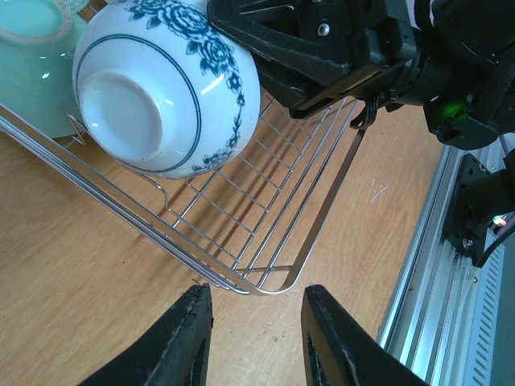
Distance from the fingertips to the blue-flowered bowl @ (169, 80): 0.11 metres.
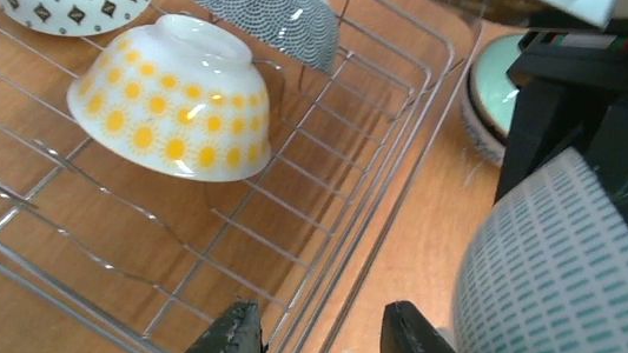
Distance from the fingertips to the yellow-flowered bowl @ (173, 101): 0.16 metres.
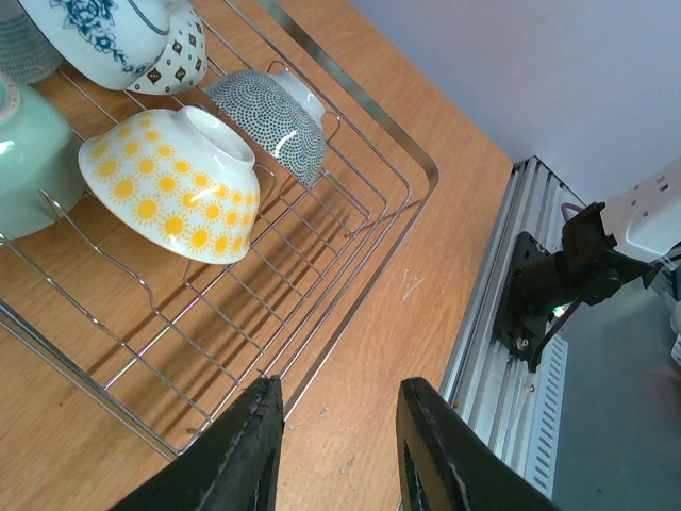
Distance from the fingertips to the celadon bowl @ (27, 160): 0.24 metres.
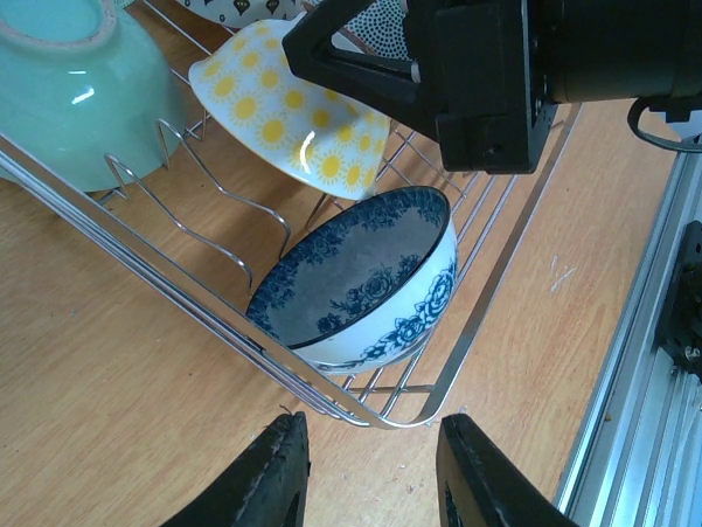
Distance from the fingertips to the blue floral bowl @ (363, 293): 0.18 metres.
